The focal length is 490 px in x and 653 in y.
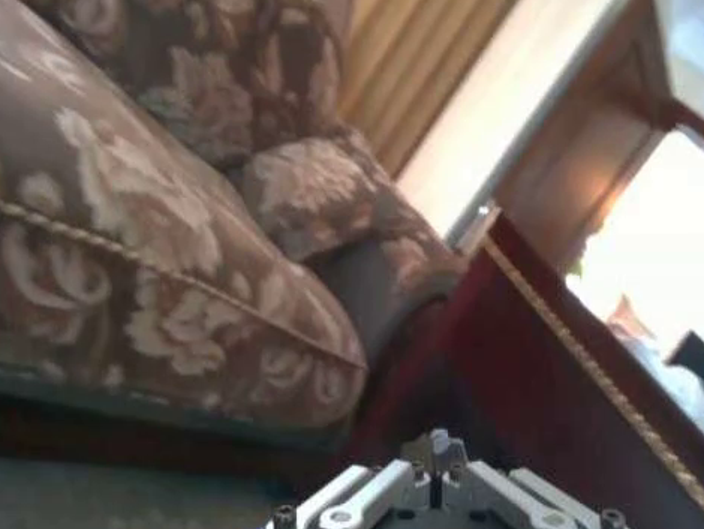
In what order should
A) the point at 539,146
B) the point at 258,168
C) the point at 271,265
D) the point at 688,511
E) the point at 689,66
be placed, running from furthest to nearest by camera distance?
the point at 689,66 → the point at 539,146 → the point at 258,168 → the point at 271,265 → the point at 688,511

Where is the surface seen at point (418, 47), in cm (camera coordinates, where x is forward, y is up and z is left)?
(299.3, 99.5, -41.5)

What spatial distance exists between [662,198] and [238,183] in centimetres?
248.9

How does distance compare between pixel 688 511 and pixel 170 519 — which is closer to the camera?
pixel 688 511

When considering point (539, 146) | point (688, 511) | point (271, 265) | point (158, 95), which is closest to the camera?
point (688, 511)

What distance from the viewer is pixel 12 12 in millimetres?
934

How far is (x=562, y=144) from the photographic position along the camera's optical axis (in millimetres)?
2404

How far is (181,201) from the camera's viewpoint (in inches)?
34.04

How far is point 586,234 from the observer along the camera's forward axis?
113.00 inches

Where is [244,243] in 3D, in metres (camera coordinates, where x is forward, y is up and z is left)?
(0.986, 0.030, 0.206)

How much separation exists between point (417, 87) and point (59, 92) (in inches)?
97.80

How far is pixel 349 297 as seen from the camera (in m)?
1.348

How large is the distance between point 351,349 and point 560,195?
1848 mm

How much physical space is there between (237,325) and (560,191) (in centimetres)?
217.0

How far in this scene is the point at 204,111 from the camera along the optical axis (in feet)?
4.333

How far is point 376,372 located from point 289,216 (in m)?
0.391

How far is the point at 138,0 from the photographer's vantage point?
1164 mm

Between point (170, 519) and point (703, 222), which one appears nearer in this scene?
point (170, 519)

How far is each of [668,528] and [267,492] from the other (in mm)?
1133

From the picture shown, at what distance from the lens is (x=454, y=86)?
9.503ft

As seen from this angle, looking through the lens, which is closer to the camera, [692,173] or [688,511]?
[688,511]

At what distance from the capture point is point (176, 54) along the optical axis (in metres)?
1.236

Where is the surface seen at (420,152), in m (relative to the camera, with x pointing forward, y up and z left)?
(2.905, 0.502, -0.413)
